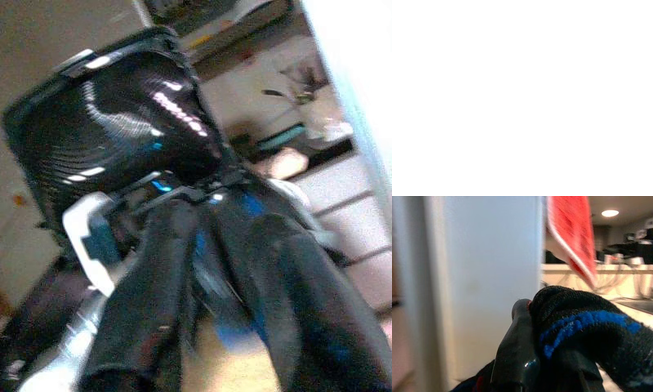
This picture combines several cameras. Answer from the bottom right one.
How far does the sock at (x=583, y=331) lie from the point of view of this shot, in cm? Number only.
5.6
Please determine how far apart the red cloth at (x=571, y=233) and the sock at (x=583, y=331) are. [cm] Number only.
28.4
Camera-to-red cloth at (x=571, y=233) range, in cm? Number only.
30.2
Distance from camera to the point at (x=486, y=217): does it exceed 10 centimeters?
Yes.
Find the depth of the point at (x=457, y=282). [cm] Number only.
23.2
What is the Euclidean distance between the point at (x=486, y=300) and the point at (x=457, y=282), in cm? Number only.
4.8
